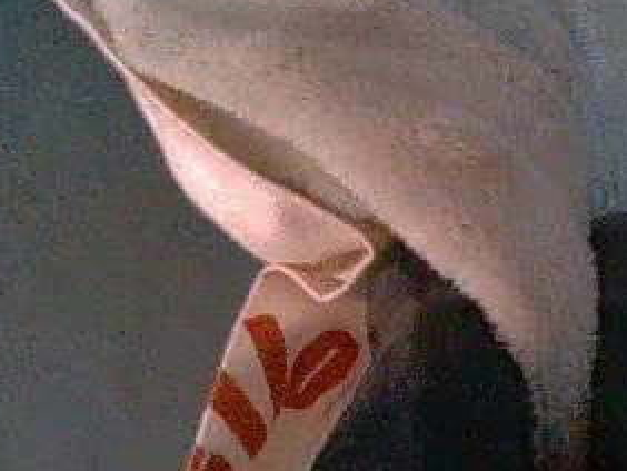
What is the distance between the label at pixel (252, 458) and the point at (465, 287), measured point to point? A rough figure will do.
About 0.05 m
What depth does the camera see the point at (468, 83) at? A rough figure will do.
About 0.08 m
Is the point at (545, 434) at less than 0.03 m from the camera? Yes or no?
No
Which of the label at pixel (252, 458) and the point at (572, 281) is at the front, depth-wise?
The point at (572, 281)
dist the point at (545, 434) to the point at (227, 98)? A rough figure will do.
About 0.04 m
I'd like the distance from the camera to the point at (332, 45). A rough figure will do.
About 0.09 m
Please report the distance between the lens and the point at (274, 469). A rough figure will do.
About 0.10 m
Taking the point at (465, 287) as the closer one, how much farther is the point at (227, 98)? A rough figure will do.
About 0.02 m
